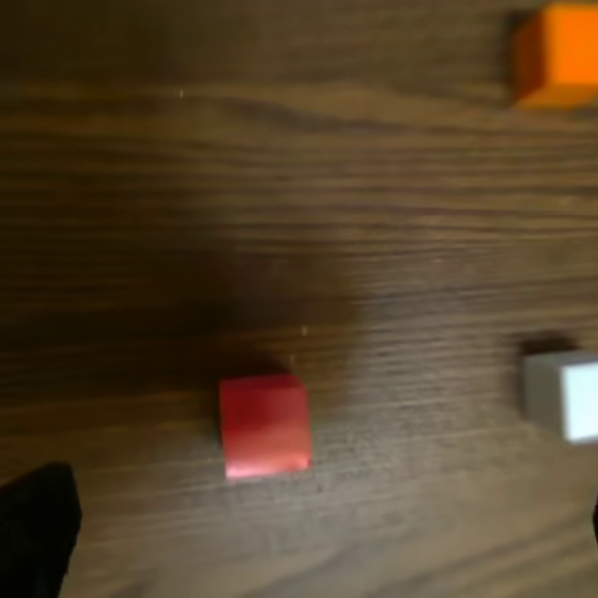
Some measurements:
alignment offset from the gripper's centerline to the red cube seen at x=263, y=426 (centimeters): left: 2.3 and down: 3.2
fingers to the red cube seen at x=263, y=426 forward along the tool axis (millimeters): 58
